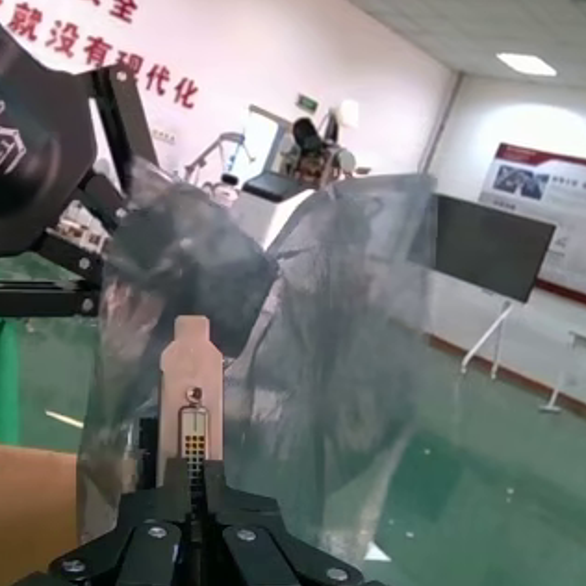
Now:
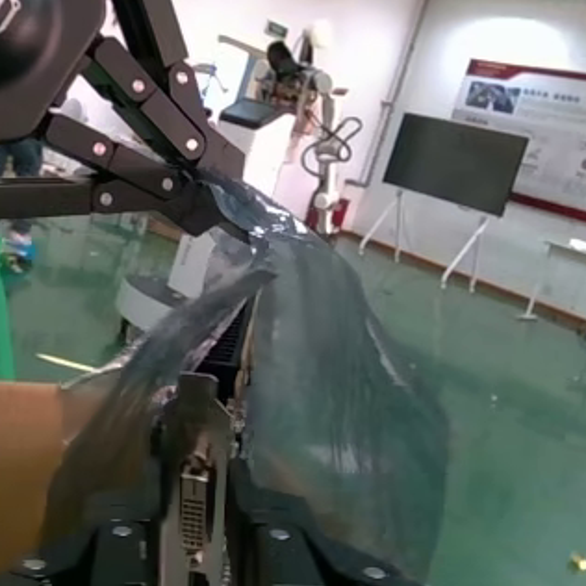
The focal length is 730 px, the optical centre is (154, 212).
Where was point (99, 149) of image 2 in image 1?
[84, 263]
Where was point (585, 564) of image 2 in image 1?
out of view
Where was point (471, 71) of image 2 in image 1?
[500, 155]
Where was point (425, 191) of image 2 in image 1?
[449, 273]
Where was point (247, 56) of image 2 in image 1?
[277, 127]
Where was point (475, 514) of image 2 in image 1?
out of view
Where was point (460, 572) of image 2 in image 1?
out of view
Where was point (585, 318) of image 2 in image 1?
out of view
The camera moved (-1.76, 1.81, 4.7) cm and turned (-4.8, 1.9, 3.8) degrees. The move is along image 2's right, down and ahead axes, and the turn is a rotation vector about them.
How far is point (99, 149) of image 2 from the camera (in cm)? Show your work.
In image 1: (84, 263)
Lens distortion: small
With the camera's turn undone = (84, 263) rotated by (4.8, -1.9, -3.8) degrees = (61, 207)
Shift in y = 207 - 149 = 58 px
Pixels from centre = 207 - 212 = -5 px
Depth = (focal length · move down - pixels from centre · move ahead) / shift = (730 · 1.81 - (-5) · 4.7) / 58 = (1321.3 - (-23.5)) / 58 = 1344.8 / 58 = 23.2 cm
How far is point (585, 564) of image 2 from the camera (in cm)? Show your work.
In image 1: out of view, so can't triangulate
Depth by eye ≈ 241.5 cm
